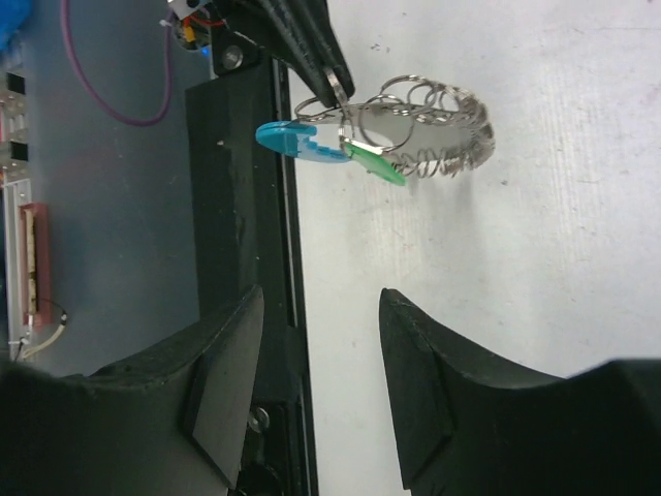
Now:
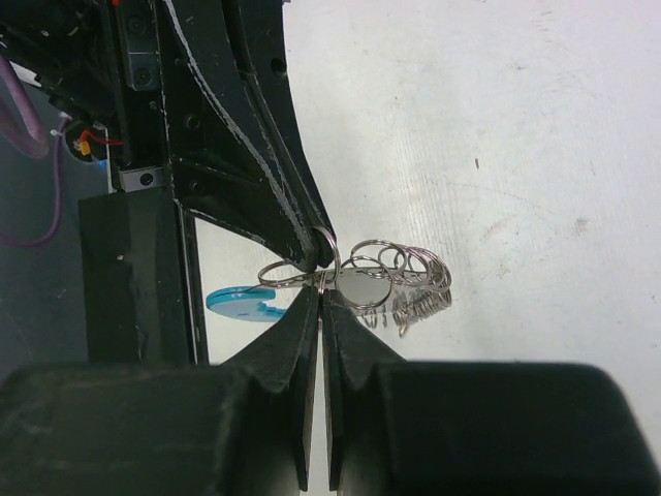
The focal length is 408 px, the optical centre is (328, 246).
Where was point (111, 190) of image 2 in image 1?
[213, 76]
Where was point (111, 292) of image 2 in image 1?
[212, 178]
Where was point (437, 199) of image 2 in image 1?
[581, 53]
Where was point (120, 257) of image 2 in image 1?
[220, 142]
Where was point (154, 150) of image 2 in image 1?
moved
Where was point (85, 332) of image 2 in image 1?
[191, 216]
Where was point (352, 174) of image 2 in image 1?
[468, 31]
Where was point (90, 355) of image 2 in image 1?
[195, 238]
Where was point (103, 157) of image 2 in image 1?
[206, 43]
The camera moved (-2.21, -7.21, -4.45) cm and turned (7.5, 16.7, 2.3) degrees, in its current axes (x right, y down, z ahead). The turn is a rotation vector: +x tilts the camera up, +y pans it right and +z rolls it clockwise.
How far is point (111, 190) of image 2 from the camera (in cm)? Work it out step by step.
Match in image 1: (213, 76)
Lens distortion: small
With the camera's turn undone = (213, 76) rotated by (-7.5, -16.7, -2.3) degrees = (71, 125)
Disparity in y = 125 − 190 = -65 px
Pixels from centre = 125 − 246 = -121 px
Depth = (focal length × move down − pixels from centre × move ahead) / disparity = (408 × (-7.21) − (-121) × (-4.45)) / (-65) = (-2941.68 − 538.45) / (-65) = -3480.13 / (-65) = 53.5 cm
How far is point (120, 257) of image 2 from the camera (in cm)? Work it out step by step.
Match in image 1: (220, 142)
Lens distortion: small
With the camera's turn undone = (220, 142) rotated by (-7.5, -16.7, -2.3) degrees = (79, 195)
Disparity in y = 195 − 257 = -62 px
Pixels from centre = 195 − 246 = -51 px
Depth = (focal length × move down − pixels from centre × move ahead) / disparity = (408 × (-7.21) − (-51) × (-4.45)) / (-62) = (-2941.68 − 226.95) / (-62) = -3168.63 / (-62) = 51.1 cm
